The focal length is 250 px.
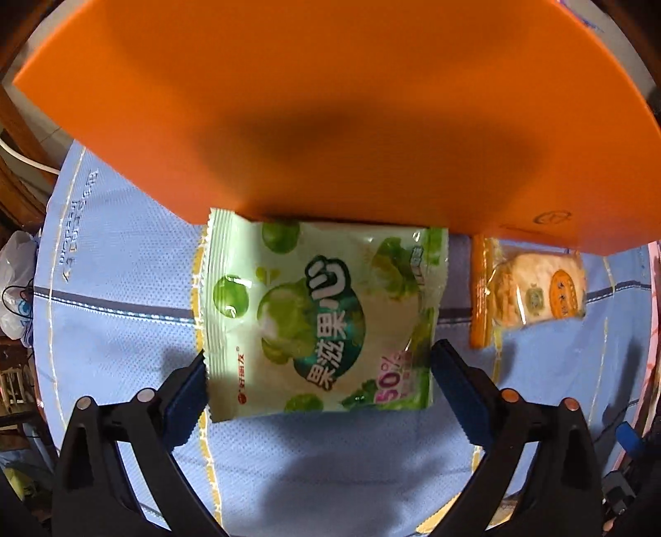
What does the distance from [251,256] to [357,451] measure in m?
0.105

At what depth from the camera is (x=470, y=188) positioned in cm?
6.8

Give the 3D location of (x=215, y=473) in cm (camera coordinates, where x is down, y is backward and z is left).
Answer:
(11.1, -9.7, 6.2)

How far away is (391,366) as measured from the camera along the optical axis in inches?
3.80

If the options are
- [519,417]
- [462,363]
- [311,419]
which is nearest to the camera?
[519,417]

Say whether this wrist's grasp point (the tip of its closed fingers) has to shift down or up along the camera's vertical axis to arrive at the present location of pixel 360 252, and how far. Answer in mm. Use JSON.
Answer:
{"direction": "up", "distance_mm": 43}

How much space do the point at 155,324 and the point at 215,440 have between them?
0.068 meters

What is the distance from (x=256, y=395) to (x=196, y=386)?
2.4 cm

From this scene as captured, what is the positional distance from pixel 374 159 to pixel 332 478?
141 millimetres

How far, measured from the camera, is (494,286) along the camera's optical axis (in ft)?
0.347

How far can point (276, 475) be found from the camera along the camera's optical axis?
99 mm

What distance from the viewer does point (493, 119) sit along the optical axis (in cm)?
3.7

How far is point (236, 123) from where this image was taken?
46 millimetres

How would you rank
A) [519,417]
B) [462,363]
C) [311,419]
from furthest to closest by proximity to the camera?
1. [311,419]
2. [462,363]
3. [519,417]

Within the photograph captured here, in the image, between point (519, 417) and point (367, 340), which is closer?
point (519, 417)

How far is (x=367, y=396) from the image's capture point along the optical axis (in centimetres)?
9.2

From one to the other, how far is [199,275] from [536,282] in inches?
6.67

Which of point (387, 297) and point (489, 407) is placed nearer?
point (489, 407)

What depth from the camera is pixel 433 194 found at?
0.248 ft

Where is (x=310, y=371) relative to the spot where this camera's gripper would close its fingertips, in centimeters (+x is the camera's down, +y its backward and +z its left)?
(0.3, 3.7, 0.6)

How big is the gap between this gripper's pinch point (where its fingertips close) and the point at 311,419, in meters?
0.043

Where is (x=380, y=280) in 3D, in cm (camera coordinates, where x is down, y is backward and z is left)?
(0.3, -10.3, -2.2)

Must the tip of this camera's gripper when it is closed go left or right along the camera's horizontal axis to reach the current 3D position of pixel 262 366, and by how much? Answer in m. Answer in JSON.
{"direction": "left", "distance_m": 0.026}

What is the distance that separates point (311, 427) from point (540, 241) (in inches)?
6.25

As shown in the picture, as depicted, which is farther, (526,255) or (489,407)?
(526,255)

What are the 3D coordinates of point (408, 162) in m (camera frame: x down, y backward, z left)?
(-0.029, -0.059, -0.021)

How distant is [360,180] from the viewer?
72mm
